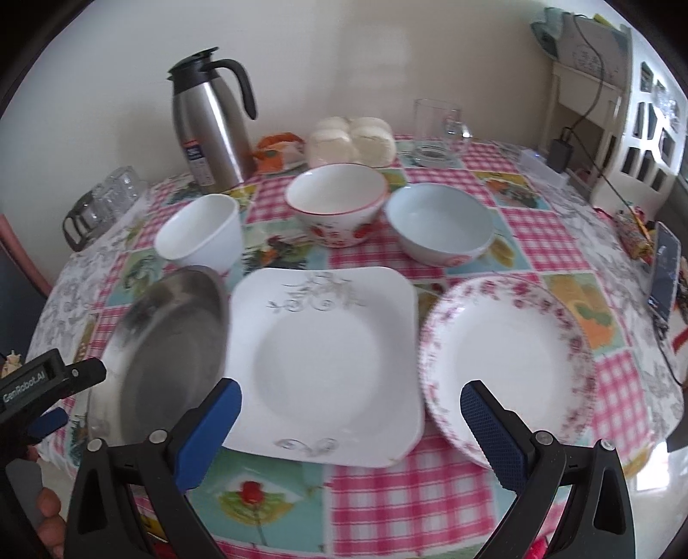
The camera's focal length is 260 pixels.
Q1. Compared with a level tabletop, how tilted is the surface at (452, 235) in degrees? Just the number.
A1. 8

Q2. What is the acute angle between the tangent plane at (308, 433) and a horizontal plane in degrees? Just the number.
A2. 29

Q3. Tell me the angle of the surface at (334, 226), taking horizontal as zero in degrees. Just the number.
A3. 76

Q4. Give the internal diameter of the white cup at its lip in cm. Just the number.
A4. 10.6

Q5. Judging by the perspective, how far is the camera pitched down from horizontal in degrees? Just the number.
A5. 50

